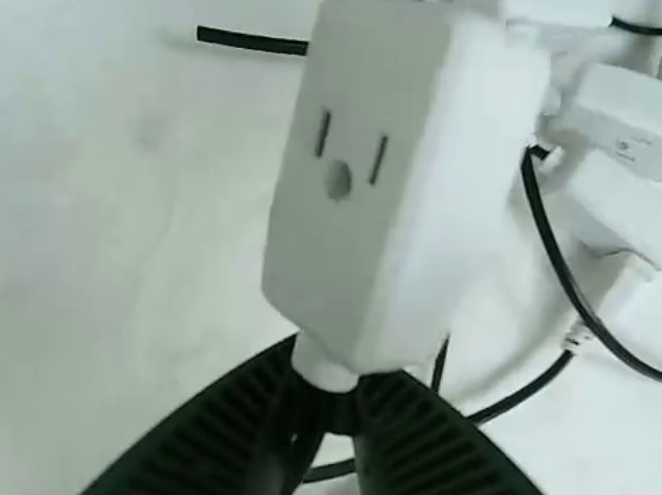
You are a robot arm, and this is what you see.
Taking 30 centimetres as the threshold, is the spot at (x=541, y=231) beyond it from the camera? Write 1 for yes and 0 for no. 0
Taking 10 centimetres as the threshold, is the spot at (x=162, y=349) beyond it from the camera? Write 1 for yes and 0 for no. 1
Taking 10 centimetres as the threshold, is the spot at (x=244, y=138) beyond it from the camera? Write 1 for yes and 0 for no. 1
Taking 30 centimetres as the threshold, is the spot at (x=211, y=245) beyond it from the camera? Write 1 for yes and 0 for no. 0
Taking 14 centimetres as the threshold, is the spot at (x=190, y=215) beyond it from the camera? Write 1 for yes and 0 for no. 1
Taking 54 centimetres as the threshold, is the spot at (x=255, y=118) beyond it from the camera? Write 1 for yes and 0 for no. 0
